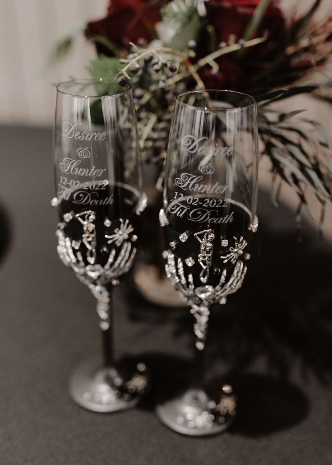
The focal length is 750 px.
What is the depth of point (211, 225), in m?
0.479
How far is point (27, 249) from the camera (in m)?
0.725
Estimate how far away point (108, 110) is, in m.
0.491
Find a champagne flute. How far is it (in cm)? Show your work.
Location: (207, 232)
Opposite edges: (195, 434), (217, 90)
Span in pixels = √((217 − 195)² + (434 − 90)²) = 345 px
True span ≈ 22.4 cm
Distance from the camera = focal length × true span ÷ span in pixels = 750 × 22.4 ÷ 345 = 48.7 cm
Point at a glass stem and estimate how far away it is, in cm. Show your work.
Location: (200, 344)
Opposite edges: (198, 388), (201, 305)
Span in pixels = √((201 − 198)² + (388 − 305)²) = 83 px
True span ≈ 6.2 cm
Distance from the camera = focal length × true span ÷ span in pixels = 750 × 6.2 ÷ 83 = 56.0 cm
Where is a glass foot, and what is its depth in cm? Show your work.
Location: (198, 411)
Opposite edges: (157, 413), (235, 409)
Span in pixels = √((235 − 157)² + (413 − 409)²) = 78 px
True span ≈ 5.8 cm
Distance from the camera = focal length × true span ÷ span in pixels = 750 × 5.8 ÷ 78 = 55.8 cm
